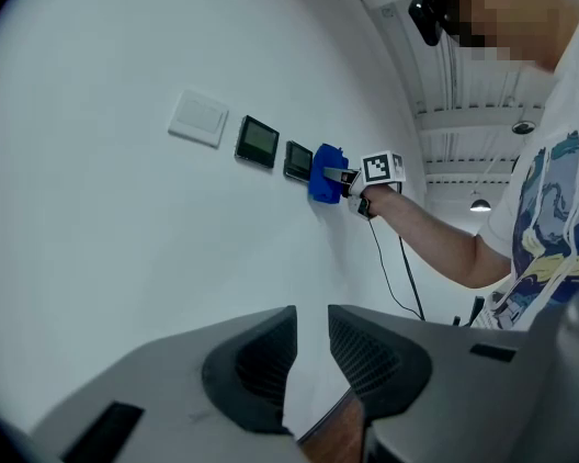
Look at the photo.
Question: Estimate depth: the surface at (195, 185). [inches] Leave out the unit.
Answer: 10.6

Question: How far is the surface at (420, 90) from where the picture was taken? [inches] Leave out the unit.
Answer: 52.3

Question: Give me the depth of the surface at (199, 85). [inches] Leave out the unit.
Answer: 9.3

